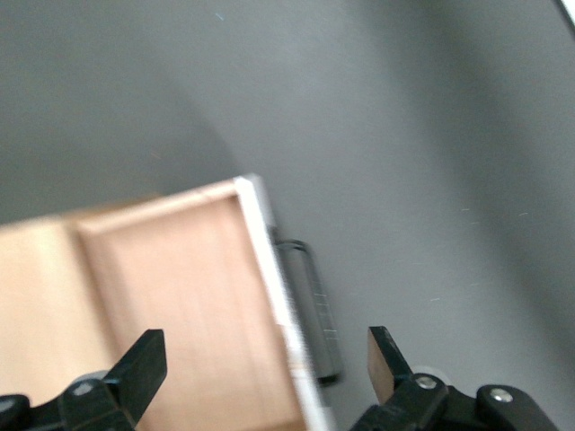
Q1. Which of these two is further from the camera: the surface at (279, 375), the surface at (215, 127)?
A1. the surface at (215, 127)

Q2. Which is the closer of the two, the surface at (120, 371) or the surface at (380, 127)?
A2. the surface at (120, 371)

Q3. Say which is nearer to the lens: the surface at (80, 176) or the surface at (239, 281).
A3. the surface at (239, 281)

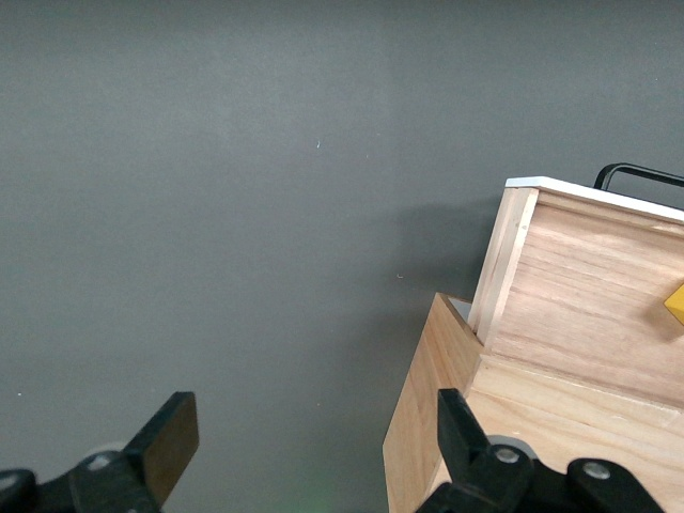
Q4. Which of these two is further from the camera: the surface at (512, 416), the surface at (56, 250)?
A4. the surface at (56, 250)

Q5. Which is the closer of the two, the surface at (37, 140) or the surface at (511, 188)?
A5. the surface at (511, 188)

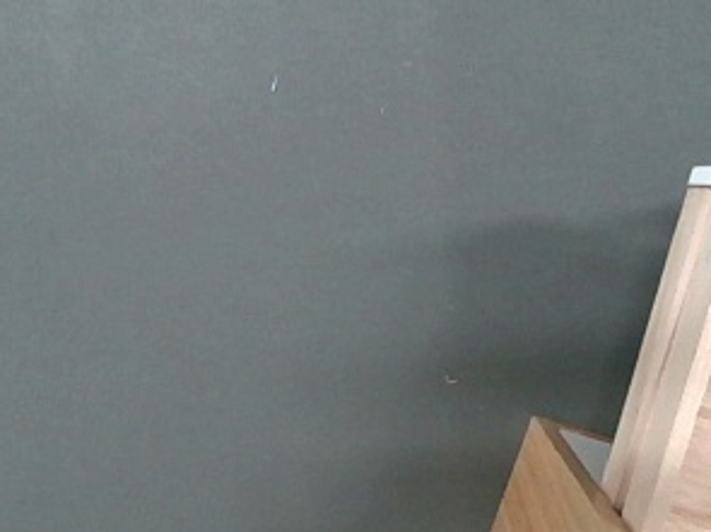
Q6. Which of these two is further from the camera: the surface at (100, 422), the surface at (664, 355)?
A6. the surface at (100, 422)

